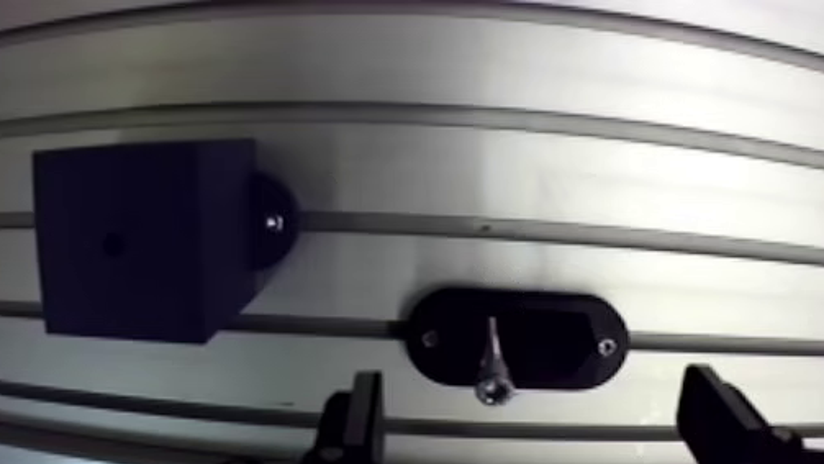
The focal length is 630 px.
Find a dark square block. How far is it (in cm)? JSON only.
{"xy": [143, 238], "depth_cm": 21.3}
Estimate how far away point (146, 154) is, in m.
0.205
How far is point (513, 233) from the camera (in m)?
0.285
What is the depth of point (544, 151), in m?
0.269
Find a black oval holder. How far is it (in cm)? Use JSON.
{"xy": [515, 336], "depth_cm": 28.2}
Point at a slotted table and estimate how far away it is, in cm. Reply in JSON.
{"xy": [747, 179], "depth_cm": 26.9}
